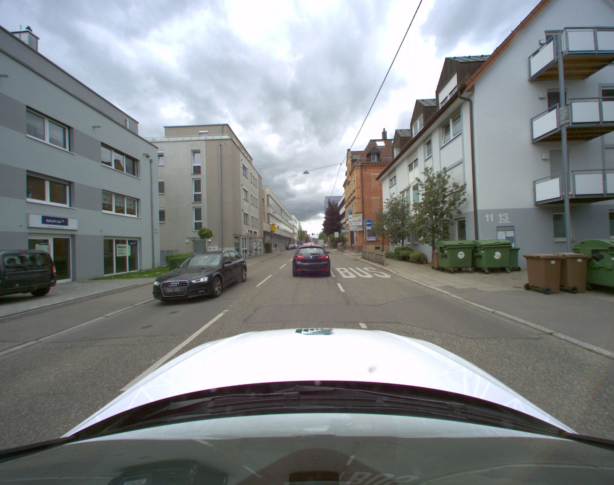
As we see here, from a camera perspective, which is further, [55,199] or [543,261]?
[55,199]

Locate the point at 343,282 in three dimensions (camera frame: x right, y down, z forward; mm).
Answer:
(1229, 1575, 8908)

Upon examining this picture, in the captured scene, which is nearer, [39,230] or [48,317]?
[48,317]

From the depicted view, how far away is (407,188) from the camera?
56.8 ft

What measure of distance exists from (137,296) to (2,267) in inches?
137

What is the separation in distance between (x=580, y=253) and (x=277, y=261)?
18911 millimetres

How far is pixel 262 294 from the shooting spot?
725 cm

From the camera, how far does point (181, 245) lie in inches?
876

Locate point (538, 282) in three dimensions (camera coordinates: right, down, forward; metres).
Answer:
(6.25, 1.13, 6.33)

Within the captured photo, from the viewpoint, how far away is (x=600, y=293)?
609 centimetres

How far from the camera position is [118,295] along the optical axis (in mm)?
7792

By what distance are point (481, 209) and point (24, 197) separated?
789 inches

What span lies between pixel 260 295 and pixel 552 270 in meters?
8.14

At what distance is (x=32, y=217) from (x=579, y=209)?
24396 millimetres

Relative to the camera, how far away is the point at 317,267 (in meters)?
9.61

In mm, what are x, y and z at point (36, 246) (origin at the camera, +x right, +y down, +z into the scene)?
(-12121, 225, 10147)

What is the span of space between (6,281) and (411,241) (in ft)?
68.0

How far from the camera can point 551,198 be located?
9.92m

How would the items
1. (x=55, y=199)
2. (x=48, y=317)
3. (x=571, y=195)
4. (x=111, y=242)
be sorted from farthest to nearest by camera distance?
(x=111, y=242)
(x=55, y=199)
(x=571, y=195)
(x=48, y=317)

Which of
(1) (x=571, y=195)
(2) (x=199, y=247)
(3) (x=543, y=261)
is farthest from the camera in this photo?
(2) (x=199, y=247)

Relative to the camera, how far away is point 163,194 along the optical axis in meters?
27.1

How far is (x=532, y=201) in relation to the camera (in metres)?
10.7

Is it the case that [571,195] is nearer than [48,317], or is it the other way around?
[48,317]
